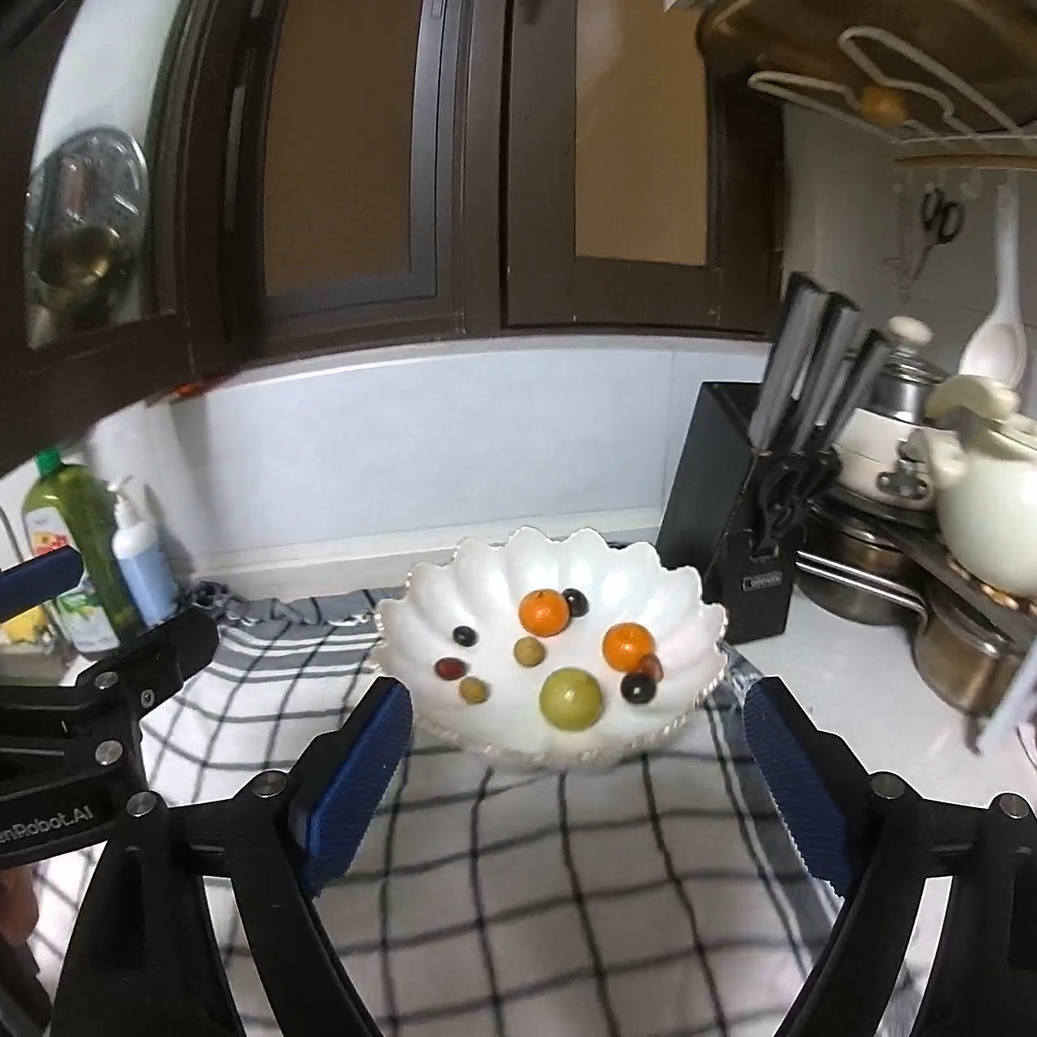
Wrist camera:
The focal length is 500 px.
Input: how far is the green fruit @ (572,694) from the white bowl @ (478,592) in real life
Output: about 17.3 centimeters
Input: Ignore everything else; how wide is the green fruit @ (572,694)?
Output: about 4.6 centimeters
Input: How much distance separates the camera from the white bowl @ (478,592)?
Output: about 48.2 centimeters
